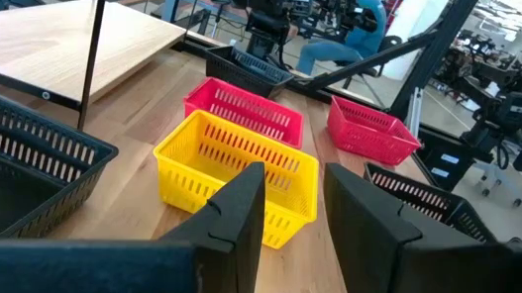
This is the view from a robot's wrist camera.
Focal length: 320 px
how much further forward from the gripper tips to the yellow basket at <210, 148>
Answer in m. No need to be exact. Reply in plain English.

In the gripper's forward direction, the gap from the tips to the yellow basket at <210, 148> measures 0.25 meters.

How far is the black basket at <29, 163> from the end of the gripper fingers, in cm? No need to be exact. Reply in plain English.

The straight-line distance between the gripper tips and the black basket at <29, 163> is 27 centimeters.

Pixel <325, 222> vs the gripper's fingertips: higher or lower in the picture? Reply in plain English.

In the picture, pixel <325, 222> appears lower than the gripper's fingertips.

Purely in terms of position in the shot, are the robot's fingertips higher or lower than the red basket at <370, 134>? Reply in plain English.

The robot's fingertips are lower in the shot.

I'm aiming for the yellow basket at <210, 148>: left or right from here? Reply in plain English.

Compared with the jaws, the yellow basket at <210, 148> is off to the left.

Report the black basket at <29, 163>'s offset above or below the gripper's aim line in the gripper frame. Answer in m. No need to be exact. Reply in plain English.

The TCP, moving up or down in gripper coordinates to center on the black basket at <29, 163>, needs to go 0.07 meters down.

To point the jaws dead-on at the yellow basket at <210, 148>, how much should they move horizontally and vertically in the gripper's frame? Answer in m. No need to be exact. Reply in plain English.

To line the gripper up with the yellow basket at <210, 148> in its own frame, it should move 0.08 meters left and 0.10 meters down.

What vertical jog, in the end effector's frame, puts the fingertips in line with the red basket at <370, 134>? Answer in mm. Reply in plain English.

The TCP, moving up or down in the gripper's own frame to center on the red basket at <370, 134>, needs to go 144 millimeters down.

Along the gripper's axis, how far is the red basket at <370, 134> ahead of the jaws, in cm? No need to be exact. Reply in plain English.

The gripper's remaining advance to be level with the red basket at <370, 134> is 40 centimeters.

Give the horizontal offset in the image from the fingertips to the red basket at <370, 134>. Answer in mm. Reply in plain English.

The left/right displacement of the red basket at <370, 134> relative to the tool tip is 154 millimeters right.

